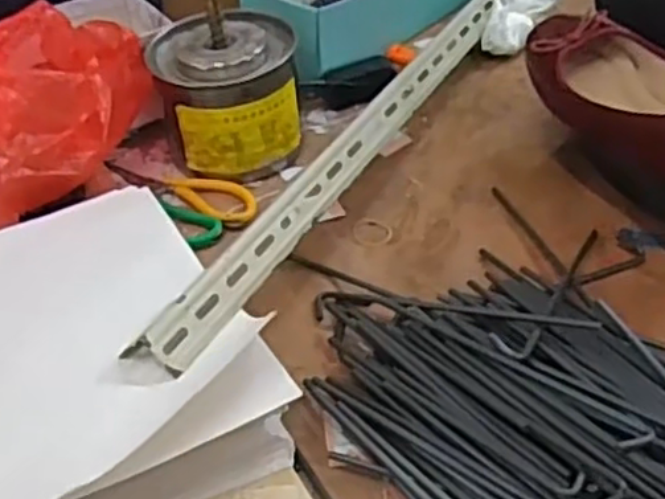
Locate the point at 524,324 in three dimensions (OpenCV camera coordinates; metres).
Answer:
(0.136, 0.055, 0.622)

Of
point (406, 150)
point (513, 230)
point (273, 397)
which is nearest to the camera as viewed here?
point (273, 397)

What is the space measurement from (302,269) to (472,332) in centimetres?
17.8

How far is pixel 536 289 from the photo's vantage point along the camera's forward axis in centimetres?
68.2

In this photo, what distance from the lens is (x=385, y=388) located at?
23.37 inches

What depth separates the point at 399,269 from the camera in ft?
2.418

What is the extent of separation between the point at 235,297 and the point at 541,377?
21.2cm

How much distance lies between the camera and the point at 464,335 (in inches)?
24.30

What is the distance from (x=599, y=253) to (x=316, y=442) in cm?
30.5

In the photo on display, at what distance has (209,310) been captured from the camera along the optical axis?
0.577 meters

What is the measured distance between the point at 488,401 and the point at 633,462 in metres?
0.097

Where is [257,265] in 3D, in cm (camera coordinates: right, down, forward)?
(-5.5, 1.2, 62.3)

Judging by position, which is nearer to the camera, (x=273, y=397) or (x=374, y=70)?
(x=273, y=397)

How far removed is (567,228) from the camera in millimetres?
757

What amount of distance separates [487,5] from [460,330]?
481 millimetres

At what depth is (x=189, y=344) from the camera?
555mm

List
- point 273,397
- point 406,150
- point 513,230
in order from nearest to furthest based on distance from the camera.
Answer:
point 273,397 < point 513,230 < point 406,150

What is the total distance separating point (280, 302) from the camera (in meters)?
0.693

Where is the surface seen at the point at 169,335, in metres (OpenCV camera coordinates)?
(-0.105, 0.056, 0.549)

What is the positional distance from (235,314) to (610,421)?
250 mm

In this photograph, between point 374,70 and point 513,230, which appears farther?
point 374,70

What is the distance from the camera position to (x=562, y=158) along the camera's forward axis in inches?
32.52
